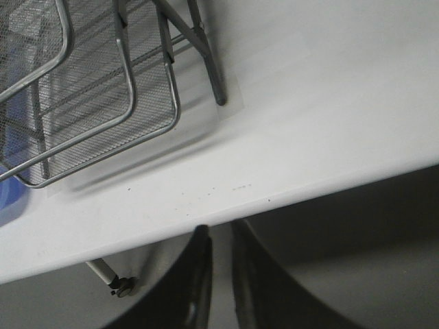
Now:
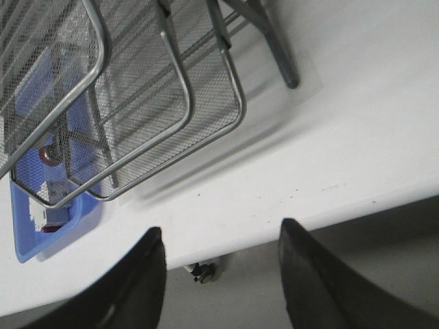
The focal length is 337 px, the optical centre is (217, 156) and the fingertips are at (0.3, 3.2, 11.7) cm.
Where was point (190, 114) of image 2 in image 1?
[131, 111]
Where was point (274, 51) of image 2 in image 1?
[209, 73]
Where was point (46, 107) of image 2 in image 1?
out of view
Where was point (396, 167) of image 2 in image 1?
[288, 174]
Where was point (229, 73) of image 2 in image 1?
[169, 84]
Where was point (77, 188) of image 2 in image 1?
[6, 171]
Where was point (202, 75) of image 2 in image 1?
[146, 83]
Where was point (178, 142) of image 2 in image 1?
[116, 139]
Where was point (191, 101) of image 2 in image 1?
[134, 99]
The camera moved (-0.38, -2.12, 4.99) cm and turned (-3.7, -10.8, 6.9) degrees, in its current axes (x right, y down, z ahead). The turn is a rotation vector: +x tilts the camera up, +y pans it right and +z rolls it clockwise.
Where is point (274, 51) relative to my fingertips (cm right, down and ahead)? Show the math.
Same point in image 1: (209, 73)
Lens distortion: small
Without the rotation = (209, 73) rotated by (3.7, 10.8, -6.9) degrees = (262, 46)
Disparity in x = 262 - 274 = -12 px
Pixels from centre = 262 - 217 = 45 px
Depth = (focal length * move right - pixels from centre * move ahead) / disparity = (337 * (-0.38) - 45 * 4.99) / (-12) = (-128.06 - 224.55) / (-12) = -352.61 / (-12) = 29.4 cm
Right of the camera = (x - centre x) * depth / focal length = (274 - 217) * 29.4 / 337 = 5.0 cm
Down from the camera = (y - centre y) * depth / focal length = (51 - 156) * 29.4 / 337 = -9.2 cm
Offset = (right, down, depth) - fingertips = (5.0, -9.2, 29.4) - (0.3, 3.2, 11.7) = (4.7, -12.4, 17.7) cm
Would closing now pinch that exact spot? no
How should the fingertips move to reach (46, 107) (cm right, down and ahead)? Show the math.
Same point in image 1: out of view, so can't triangulate
Depth: about 24.6 cm
Right of the camera: about -12.3 cm
Down from the camera: about -3.5 cm
Offset = (right, down, depth) - fingertips = (-12.3, -3.5, 24.6) - (0.3, 3.2, 11.7) = (-12.6, -6.7, 12.9) cm
Would closing now pinch that exact spot? no
